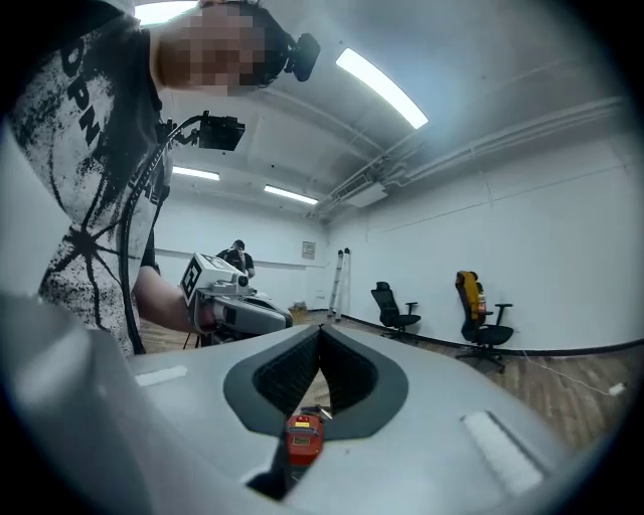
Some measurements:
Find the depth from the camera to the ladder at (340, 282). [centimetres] 446.5 centimetres
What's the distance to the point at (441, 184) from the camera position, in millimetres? 2297 millimetres
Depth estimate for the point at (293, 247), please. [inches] 189.4 inches
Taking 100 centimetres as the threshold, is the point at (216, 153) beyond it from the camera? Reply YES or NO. YES
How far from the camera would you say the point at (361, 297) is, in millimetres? 3691 millimetres
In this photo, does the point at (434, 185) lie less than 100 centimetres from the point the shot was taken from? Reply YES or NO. NO
